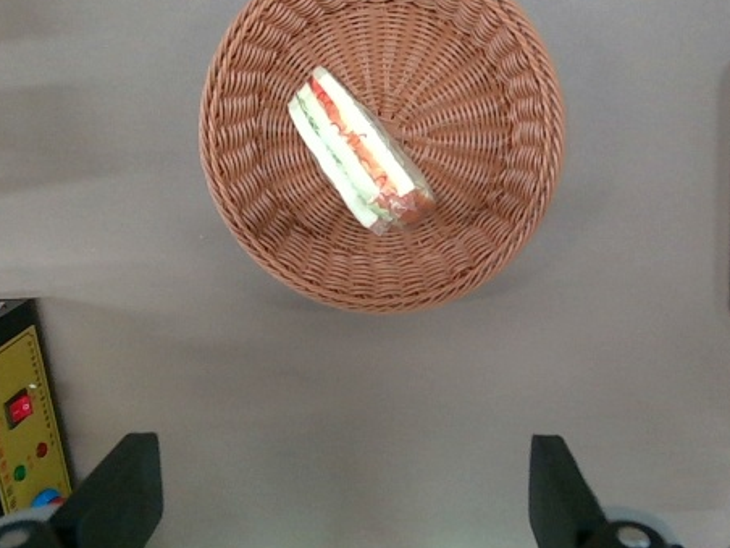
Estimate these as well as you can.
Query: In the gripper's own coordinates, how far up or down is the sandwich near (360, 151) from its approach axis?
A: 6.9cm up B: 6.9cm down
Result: A
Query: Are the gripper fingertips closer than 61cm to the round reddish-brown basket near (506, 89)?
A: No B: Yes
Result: B
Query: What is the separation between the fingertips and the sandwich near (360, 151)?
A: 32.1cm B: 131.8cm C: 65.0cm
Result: A
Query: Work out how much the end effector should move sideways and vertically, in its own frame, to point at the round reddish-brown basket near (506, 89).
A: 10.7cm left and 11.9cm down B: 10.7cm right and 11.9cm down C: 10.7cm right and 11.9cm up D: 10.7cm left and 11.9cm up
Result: C
